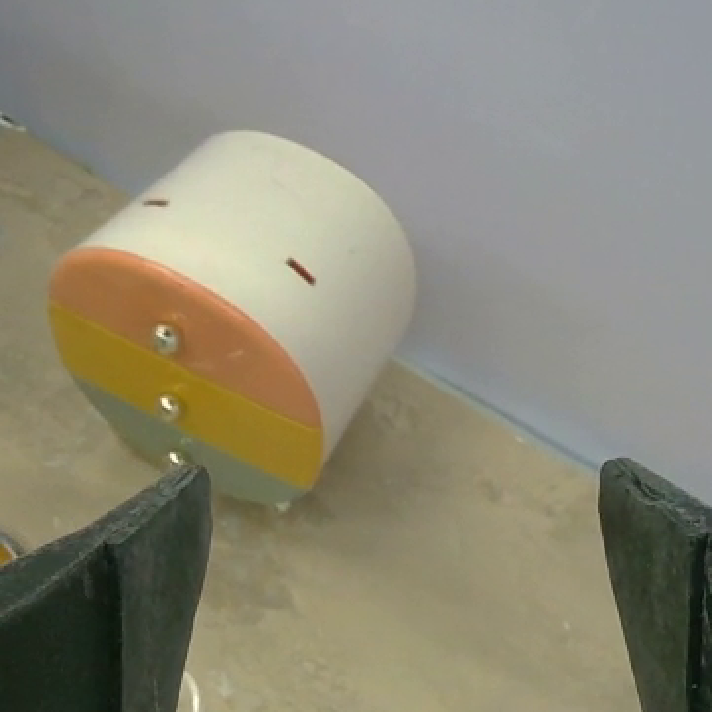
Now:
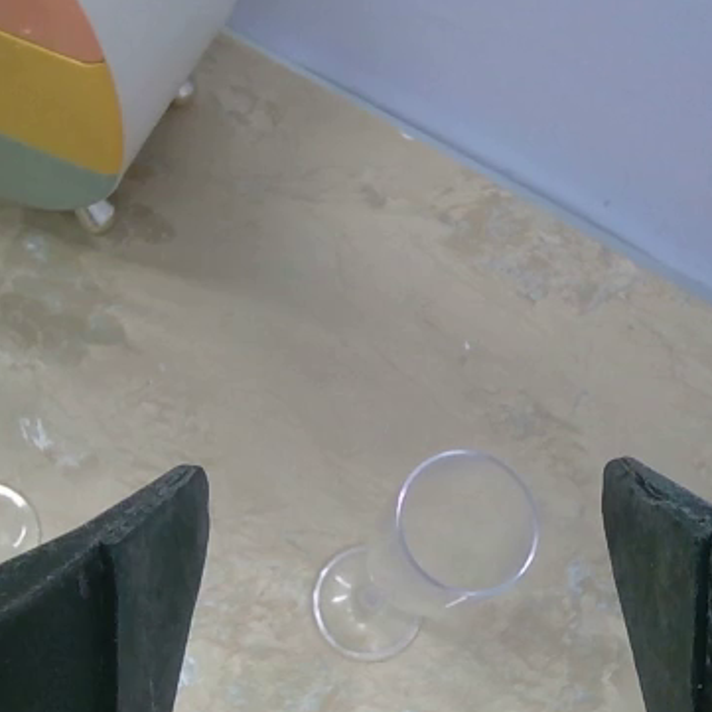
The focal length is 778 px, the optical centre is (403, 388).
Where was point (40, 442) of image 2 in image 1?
[223, 691]
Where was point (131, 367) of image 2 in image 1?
[296, 631]
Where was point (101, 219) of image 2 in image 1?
[281, 508]
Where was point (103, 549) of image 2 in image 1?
on the gripper
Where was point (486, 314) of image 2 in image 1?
[583, 598]
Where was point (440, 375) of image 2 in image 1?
[545, 651]
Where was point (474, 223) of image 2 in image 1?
[574, 516]
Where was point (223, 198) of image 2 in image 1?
[373, 489]
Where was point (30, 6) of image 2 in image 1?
[279, 393]
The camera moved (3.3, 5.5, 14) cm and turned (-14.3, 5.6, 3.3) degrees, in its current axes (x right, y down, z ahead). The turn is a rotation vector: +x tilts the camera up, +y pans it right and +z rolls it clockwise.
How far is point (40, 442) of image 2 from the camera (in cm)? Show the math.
Match in image 1: (223, 691)
Lens distortion: small
Corrected for the turn = (223, 691) rotated by (14.3, -5.6, -3.3) degrees = (167, 499)
Shift in x = 167 − 40 = 127 px
Pixels from centre = 167 − 403 = -236 px
Depth = (focal length × move right − pixels from centre × move ahead) / shift = (778 × 3.3 − (-236) × 14) / 127 = (2567.4 − (-3304)) / 127 = 5871.4 / 127 = 46.2 cm
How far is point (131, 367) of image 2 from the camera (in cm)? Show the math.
Match in image 1: (296, 631)
Lens distortion: small
Corrected for the turn = (296, 631) rotated by (14.3, -5.6, -3.3) degrees = (232, 439)
Shift in x = 232 − 131 = 101 px
Pixels from centre = 232 − 403 = -171 px
Depth = (focal length × move right − pixels from centre × move ahead) / shift = (778 × 3.3 − (-171) × 14) / 101 = (2567.4 − (-2394)) / 101 = 4961.4 / 101 = 49.1 cm
